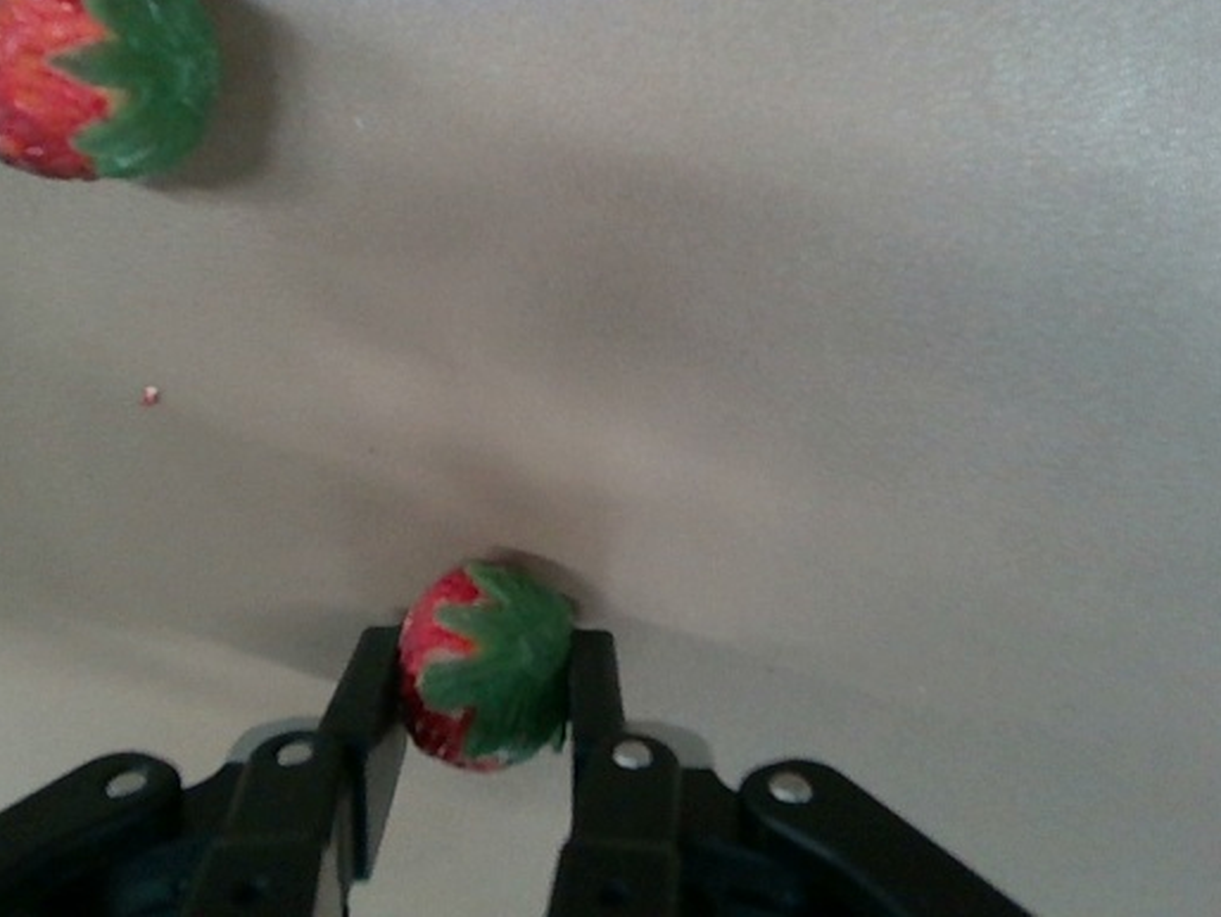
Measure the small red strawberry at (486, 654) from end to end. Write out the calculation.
Real size ≈ 3.2 cm
Endpoints: (486, 561), (486, 770)
Size in pixels = 770 - 561 = 209 px
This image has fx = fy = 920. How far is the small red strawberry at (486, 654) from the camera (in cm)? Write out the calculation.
Depth = focal length · real size / size in pixels = 920 · 3.2 / 209 = 14.1 cm
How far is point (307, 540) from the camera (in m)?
0.161
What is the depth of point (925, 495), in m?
0.155
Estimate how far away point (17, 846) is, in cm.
9.7
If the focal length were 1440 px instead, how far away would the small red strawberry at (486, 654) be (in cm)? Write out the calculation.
Depth = focal length · real size / size in pixels = 1440 · 3.2 / 209 = 22.0 cm
